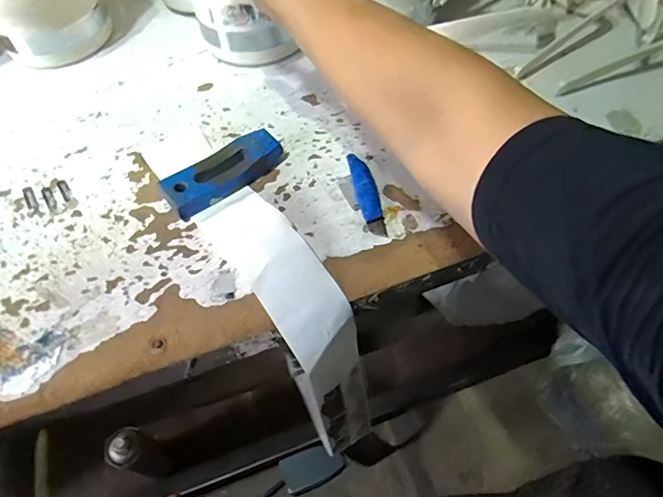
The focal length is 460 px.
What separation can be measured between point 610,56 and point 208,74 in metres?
0.544

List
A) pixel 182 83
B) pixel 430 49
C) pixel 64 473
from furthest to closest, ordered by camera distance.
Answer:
pixel 64 473 → pixel 182 83 → pixel 430 49

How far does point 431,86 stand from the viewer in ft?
0.978

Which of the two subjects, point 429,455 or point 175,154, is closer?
point 175,154

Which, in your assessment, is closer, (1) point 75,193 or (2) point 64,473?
(1) point 75,193

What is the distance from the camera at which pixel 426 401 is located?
0.896 m

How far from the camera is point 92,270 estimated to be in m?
0.470

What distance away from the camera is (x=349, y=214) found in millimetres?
494

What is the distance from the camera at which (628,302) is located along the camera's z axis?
0.207 m

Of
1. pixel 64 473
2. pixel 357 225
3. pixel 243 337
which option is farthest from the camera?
pixel 64 473

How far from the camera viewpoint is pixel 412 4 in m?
0.600

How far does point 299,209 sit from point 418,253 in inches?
5.32

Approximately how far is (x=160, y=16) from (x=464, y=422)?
88.1 cm

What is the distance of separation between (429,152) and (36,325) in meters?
0.391

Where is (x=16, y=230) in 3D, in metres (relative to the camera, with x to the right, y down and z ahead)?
(-0.346, -0.020, 0.506)

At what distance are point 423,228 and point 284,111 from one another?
0.244 m

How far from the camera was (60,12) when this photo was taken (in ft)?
2.098

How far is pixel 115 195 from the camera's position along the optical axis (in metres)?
0.527

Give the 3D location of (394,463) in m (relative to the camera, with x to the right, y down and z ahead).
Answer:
(0.115, 0.394, 0.852)

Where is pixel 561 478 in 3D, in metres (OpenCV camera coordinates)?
(0.227, 0.227, 0.461)

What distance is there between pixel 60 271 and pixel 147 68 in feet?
1.099

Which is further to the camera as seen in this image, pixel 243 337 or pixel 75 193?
pixel 75 193

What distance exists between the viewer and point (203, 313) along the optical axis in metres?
0.436
